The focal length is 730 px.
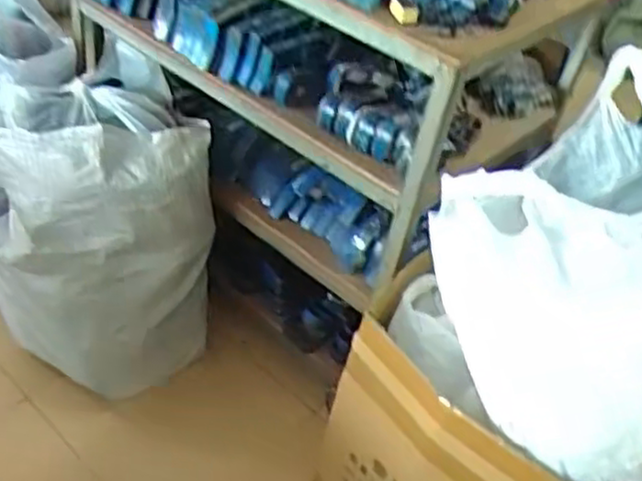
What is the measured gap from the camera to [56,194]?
1454 millimetres

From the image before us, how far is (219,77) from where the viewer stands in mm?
1470

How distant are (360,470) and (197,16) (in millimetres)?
963

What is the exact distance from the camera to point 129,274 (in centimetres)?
151.8

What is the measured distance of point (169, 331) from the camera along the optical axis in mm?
1655

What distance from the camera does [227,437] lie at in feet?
5.53

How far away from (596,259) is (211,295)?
105.9 cm

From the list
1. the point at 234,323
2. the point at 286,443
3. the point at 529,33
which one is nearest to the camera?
the point at 529,33

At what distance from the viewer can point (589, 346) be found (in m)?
1.16

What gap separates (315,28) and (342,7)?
0.22 meters

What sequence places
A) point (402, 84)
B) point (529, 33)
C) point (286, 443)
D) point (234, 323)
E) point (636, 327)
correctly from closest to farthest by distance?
point (636, 327) < point (529, 33) < point (402, 84) < point (286, 443) < point (234, 323)

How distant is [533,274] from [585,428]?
265 millimetres

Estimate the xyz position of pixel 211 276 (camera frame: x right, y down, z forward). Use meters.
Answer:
(-0.281, 0.093, 1.873)

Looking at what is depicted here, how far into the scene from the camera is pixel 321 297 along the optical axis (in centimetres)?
172.1

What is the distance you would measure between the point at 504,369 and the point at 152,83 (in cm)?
95.3

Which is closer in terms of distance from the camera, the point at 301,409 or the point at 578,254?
the point at 578,254

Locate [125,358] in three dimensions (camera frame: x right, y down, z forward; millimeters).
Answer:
(-428, 258, 1582)

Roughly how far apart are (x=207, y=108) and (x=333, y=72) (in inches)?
13.64

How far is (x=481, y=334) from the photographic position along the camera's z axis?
127.4 centimetres

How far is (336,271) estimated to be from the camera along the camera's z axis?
1613mm

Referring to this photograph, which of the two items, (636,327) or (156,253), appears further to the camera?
(156,253)

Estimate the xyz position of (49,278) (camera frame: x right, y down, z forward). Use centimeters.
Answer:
(-57.1, 8.0, 151.1)

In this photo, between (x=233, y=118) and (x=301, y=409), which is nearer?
(x=233, y=118)
